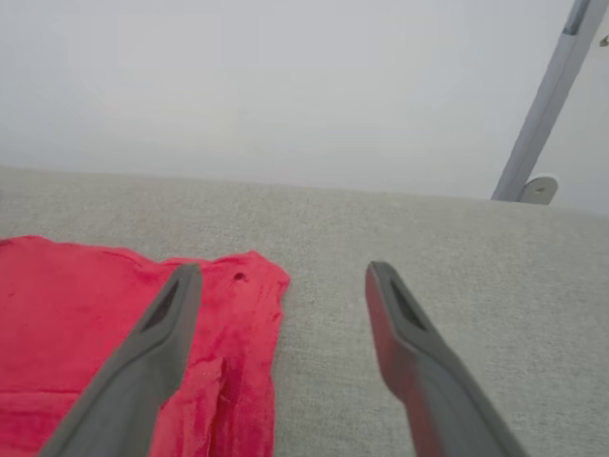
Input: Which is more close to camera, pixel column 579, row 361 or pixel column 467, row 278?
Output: pixel column 579, row 361
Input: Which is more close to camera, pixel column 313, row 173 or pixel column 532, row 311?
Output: pixel column 532, row 311
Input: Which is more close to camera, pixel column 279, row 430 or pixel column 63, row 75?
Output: pixel column 279, row 430
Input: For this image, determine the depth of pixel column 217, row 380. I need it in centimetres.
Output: 20.2
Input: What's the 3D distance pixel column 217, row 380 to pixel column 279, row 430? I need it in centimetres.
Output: 4.1
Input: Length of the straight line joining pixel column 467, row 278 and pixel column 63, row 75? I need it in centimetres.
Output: 49.5
